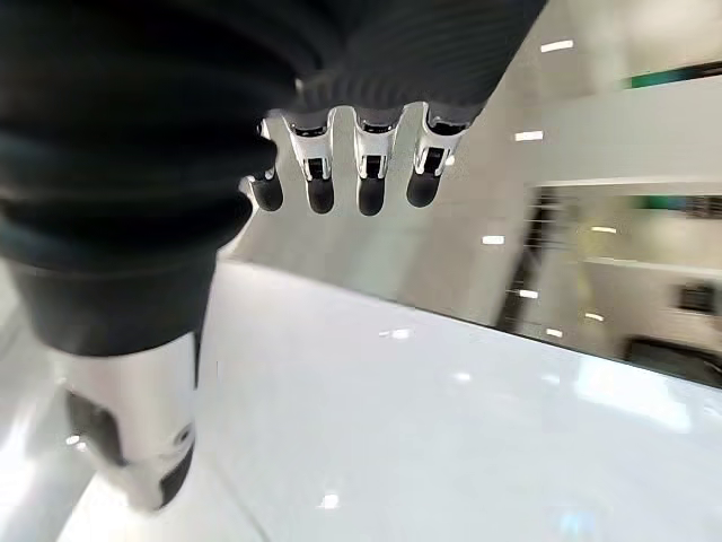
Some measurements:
camera to the point at (289,407) distance pls
(in m) Leave out the unit.
0.685

I'd like to know the distance between the point at (151,422) and the point at (325,342). (in m) Leave out the unit.
0.684

What depth would a depth sensor at the camera report for the point at (61,218)? (in m) Leave out the unit.
0.054

I need to know if the point at (47,164) is closer than 0.027 metres to the camera. Return a boolean.
false

